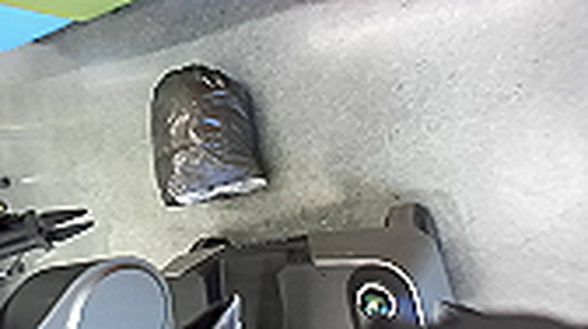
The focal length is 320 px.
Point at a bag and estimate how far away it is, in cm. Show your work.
Pixel: (204, 134)
Endpoints: (154, 141), (254, 124)
Apparent size = √((254 - 154)² + (141 - 124)²) = 101 px
Actual size ≈ 23.3 cm
Depth = focal length × actual size / apparent size = 320 × 23.3 / 101 = 73.8 cm
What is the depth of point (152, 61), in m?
1.023
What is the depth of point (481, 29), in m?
0.581
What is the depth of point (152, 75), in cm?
103.2
